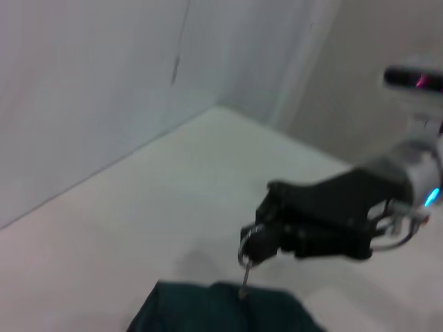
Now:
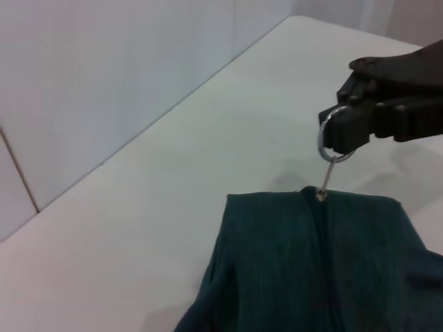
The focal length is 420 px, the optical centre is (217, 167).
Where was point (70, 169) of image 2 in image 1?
out of view
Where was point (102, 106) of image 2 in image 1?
[25, 168]
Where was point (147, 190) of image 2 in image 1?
[54, 258]
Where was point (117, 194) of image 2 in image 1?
[22, 260]
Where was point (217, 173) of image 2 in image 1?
[128, 248]
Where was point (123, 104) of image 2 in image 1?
[46, 169]
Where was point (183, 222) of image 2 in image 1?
[88, 296]
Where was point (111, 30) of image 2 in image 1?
[53, 102]
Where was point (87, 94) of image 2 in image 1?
[14, 156]
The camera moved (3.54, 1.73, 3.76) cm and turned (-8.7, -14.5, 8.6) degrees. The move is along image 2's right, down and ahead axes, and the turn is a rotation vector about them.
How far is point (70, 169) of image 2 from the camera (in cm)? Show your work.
Same point in image 1: out of view, so can't triangulate
Estimated depth ~ 46.5 cm
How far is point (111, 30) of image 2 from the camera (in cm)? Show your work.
Same point in image 1: (53, 102)
Lens distortion: small
Corrected for the turn = (53, 102) rotated by (8.7, 14.5, -8.6) degrees = (151, 58)
Shift in x = 151 - 111 = 40 px
Pixels from centre = 151 - 217 = -66 px
Depth = (focal length * move right - pixels from centre * move ahead) / shift = (420 * 3.54 - (-66) * 3.76) / 40 = (1486.8 - (-248.16)) / 40 = 1734.96 / 40 = 43.4 cm
